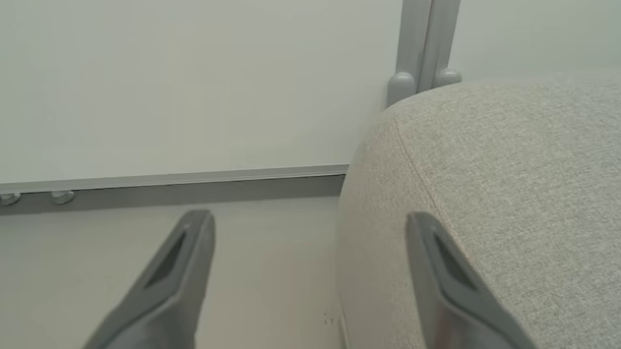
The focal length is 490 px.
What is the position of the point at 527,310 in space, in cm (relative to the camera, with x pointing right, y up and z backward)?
(10.9, -6.9, -24.6)

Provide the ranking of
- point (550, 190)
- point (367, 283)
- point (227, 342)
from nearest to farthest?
point (550, 190), point (367, 283), point (227, 342)

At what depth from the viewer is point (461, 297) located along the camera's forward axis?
0.083 meters

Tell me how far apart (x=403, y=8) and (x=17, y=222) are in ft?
2.297

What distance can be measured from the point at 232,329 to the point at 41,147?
0.404 metres

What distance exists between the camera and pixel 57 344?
0.600 metres

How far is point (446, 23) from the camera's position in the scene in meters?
0.678

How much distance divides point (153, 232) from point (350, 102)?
37.5 cm

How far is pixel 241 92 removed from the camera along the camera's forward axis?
70.1 centimetres

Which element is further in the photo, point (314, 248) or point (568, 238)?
point (314, 248)

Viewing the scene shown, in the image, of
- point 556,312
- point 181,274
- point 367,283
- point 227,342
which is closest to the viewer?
point 181,274

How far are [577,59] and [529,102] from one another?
41.9cm

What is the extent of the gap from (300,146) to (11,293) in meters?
0.475

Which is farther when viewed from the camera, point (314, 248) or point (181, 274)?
point (314, 248)

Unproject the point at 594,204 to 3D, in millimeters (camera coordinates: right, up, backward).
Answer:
(165, -18, -284)

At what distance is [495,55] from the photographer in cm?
71.1

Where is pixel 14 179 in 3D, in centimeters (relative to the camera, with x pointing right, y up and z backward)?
(-46.9, -0.8, -74.4)

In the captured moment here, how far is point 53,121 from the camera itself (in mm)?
695

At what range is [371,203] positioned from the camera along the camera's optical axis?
392mm

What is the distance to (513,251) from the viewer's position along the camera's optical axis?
10.77 inches

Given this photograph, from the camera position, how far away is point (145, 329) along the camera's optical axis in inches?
2.97

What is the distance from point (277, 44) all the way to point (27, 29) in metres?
0.328
